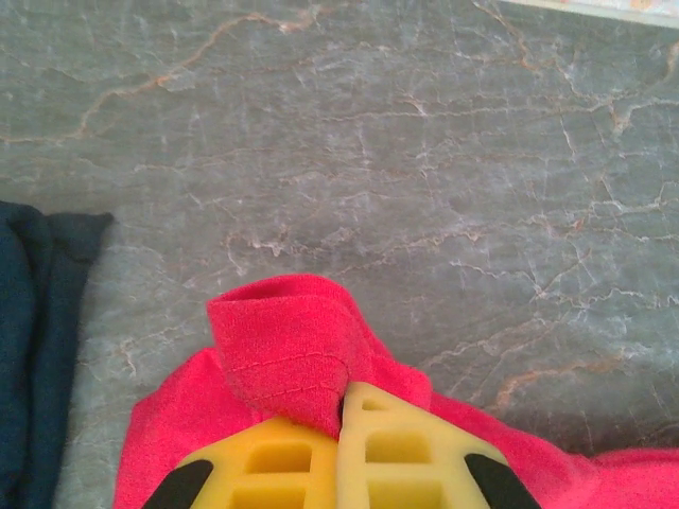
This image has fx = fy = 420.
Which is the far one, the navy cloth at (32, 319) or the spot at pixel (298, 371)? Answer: navy cloth at (32, 319)
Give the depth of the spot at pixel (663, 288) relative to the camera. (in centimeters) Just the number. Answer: 25.8
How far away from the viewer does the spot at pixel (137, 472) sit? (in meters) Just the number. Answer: 0.214
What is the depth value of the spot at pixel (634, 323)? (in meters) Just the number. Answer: 0.253
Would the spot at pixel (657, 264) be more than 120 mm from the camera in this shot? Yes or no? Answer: Yes
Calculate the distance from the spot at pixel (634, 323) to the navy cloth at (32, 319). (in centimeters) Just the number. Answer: 34.7
